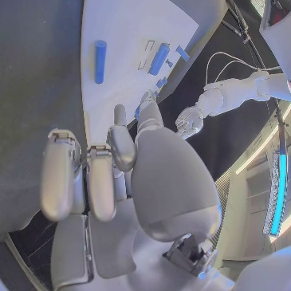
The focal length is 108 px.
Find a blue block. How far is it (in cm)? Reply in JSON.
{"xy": [159, 58], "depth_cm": 20.0}
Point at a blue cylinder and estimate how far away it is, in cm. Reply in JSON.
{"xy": [100, 61], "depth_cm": 11.5}
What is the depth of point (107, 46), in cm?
12.1
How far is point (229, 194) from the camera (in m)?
1.479
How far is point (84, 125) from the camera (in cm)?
21.1
